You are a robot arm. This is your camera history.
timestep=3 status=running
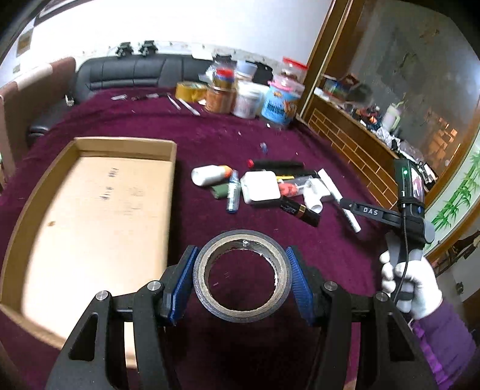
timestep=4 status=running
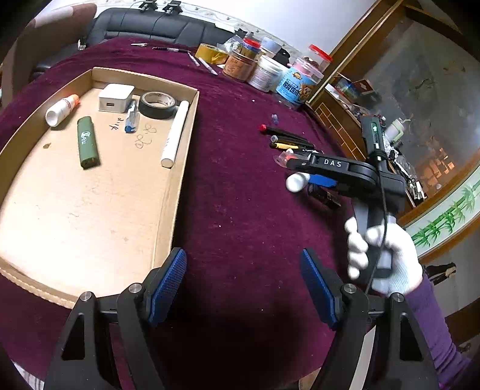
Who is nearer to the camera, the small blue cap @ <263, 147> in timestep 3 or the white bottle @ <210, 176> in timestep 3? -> white bottle
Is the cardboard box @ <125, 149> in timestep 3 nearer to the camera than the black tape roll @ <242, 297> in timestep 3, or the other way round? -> black tape roll
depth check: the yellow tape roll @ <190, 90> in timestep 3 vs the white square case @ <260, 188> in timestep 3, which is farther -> yellow tape roll
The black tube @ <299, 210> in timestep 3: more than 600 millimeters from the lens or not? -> No
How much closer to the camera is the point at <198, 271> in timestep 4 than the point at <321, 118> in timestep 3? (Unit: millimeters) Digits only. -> 1082
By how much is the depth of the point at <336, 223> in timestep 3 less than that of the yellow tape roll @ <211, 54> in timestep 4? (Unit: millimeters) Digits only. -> 153
